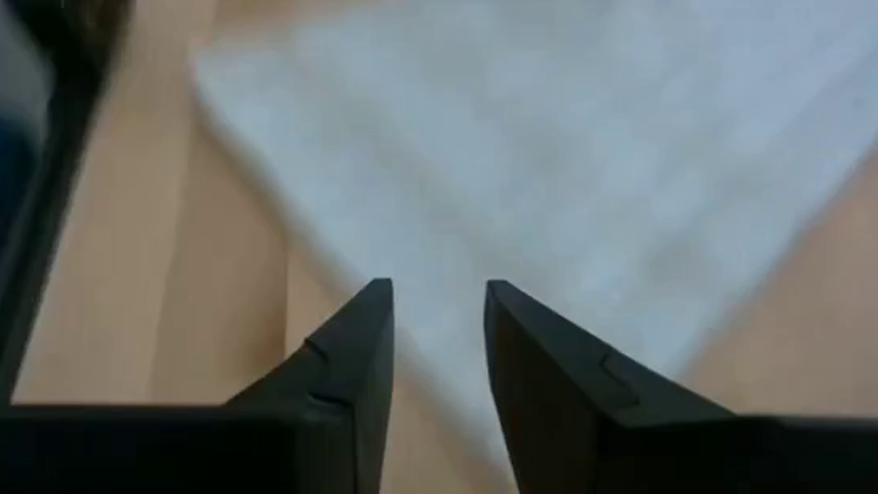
How far apart sideways are the gripper tips and the towel seen at (602, 95), and in what direction? Roughly is fine. -> right 9 cm
Along the direction of approach, how far does the towel seen at (602, 95) lie ahead of the tips? Roughly is fine. -> 17 cm
Vertical misalignment, gripper frame, to the towel seen at (602, 95): how much and which way? Roughly is fine. -> up 2 cm
